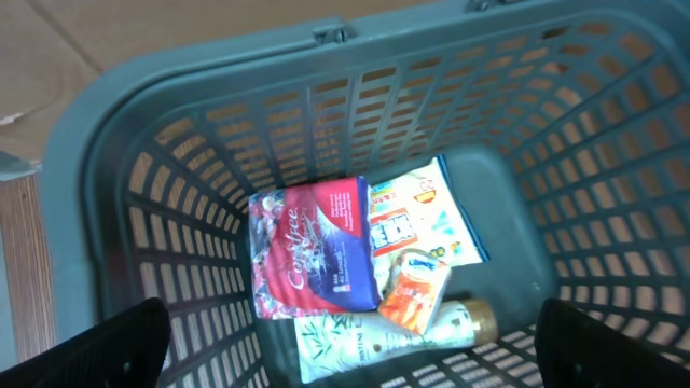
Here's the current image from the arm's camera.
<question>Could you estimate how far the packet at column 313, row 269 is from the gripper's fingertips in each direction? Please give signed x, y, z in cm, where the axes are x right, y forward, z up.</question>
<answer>[-3.1, 24.7, -3.9]</answer>
